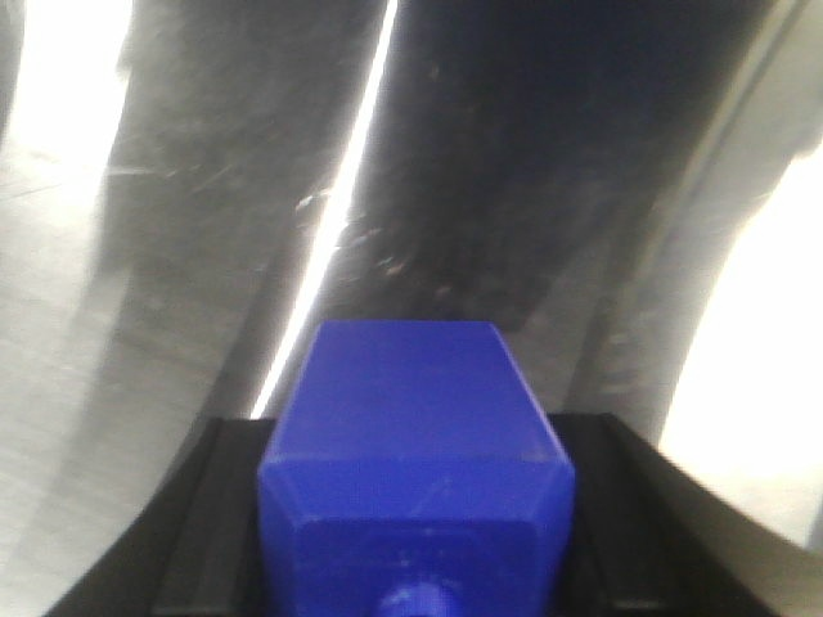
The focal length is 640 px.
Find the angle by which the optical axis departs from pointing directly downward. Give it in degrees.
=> 15
